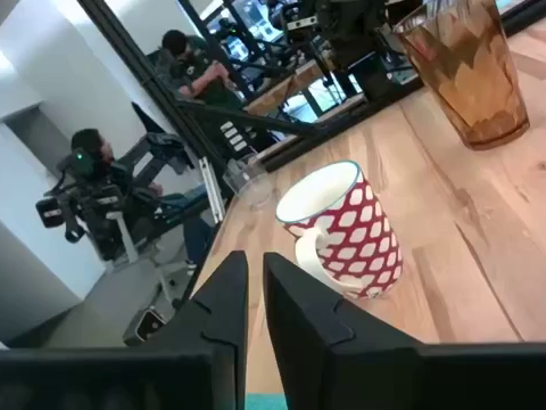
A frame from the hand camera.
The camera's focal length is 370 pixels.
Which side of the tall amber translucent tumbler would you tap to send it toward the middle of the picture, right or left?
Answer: Right
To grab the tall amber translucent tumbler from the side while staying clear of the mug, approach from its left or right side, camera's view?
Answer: Right
